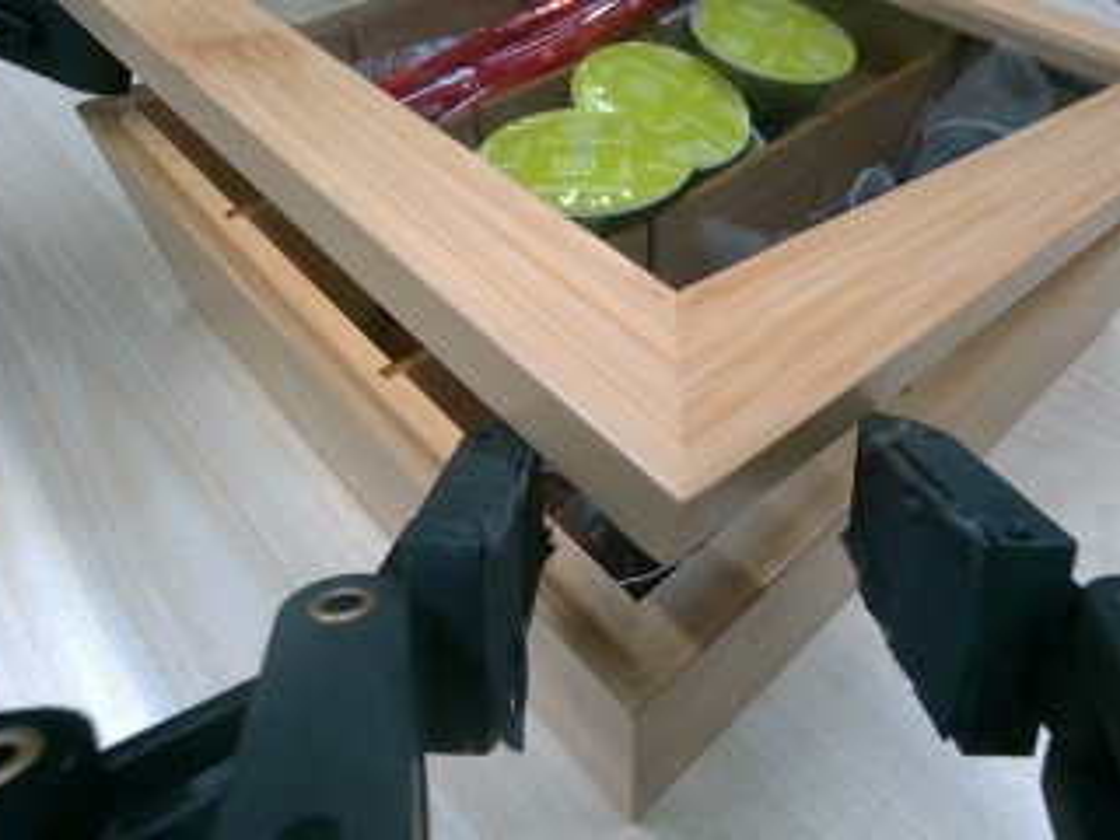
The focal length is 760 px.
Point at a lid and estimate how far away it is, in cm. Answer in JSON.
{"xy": [642, 78], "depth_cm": 22.0}
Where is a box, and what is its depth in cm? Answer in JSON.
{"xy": [418, 306], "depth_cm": 9.7}
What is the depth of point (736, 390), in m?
0.084
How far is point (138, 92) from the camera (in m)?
0.214
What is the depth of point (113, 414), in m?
0.233
